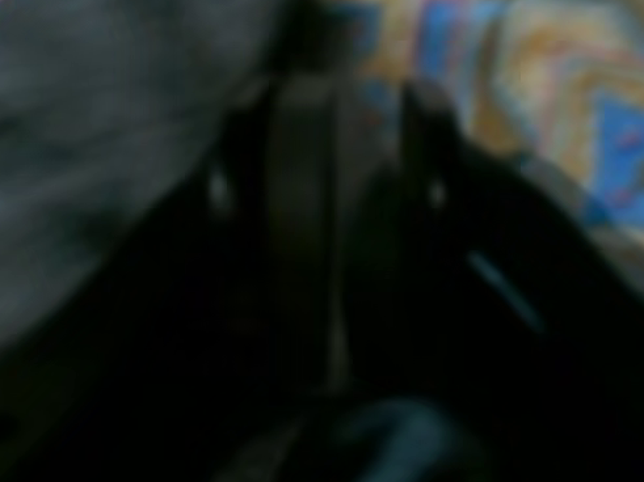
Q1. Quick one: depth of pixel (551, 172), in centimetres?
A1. Estimated at 14.9 cm.

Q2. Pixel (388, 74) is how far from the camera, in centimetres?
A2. Estimated at 15.8 cm.

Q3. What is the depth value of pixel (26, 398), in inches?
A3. Its depth is about 2.5 in.

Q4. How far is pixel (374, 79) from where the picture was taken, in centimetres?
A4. Roughly 15.8 cm.

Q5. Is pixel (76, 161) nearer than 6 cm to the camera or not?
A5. No.

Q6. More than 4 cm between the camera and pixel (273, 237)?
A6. Yes.

